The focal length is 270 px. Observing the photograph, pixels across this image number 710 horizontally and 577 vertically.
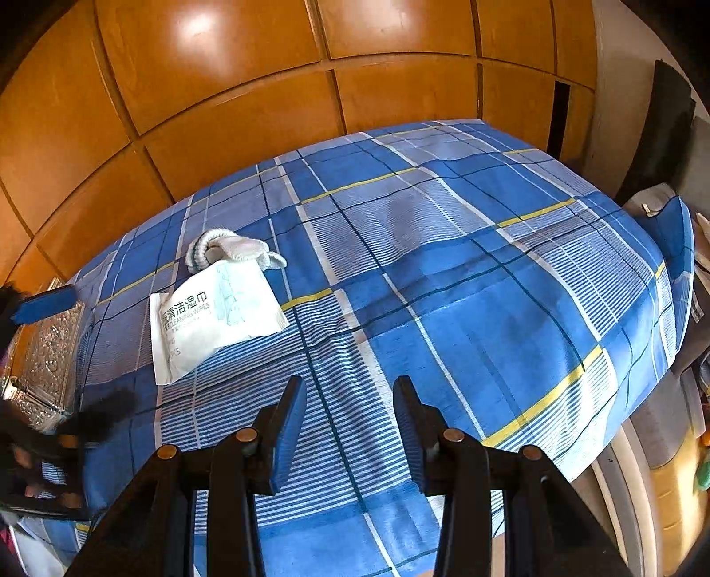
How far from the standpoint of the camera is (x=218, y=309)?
0.187m

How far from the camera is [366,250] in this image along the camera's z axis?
242mm

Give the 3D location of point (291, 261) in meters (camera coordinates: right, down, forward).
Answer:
(-0.055, -0.045, 0.252)

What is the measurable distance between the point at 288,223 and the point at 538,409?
0.295 metres

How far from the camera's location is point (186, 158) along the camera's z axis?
39.5 cm

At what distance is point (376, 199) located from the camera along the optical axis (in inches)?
11.54

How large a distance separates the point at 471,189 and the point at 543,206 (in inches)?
3.77

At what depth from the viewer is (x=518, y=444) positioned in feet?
0.406

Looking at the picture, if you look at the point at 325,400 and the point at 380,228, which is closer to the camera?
the point at 325,400

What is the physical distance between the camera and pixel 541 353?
0.498 feet

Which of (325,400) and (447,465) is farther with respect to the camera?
(325,400)

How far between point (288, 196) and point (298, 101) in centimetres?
25.4

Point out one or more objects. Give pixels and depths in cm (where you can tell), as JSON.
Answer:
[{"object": "patterned silver box", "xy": [49, 355]}, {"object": "pack", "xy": [209, 315], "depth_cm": 18.6}]

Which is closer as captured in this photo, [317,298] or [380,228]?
[317,298]

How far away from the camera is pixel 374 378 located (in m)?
0.165

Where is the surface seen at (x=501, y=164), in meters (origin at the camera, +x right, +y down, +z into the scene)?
(0.227, -0.217, 0.320)

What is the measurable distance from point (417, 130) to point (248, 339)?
48.9cm

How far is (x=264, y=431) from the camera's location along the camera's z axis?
7.7cm
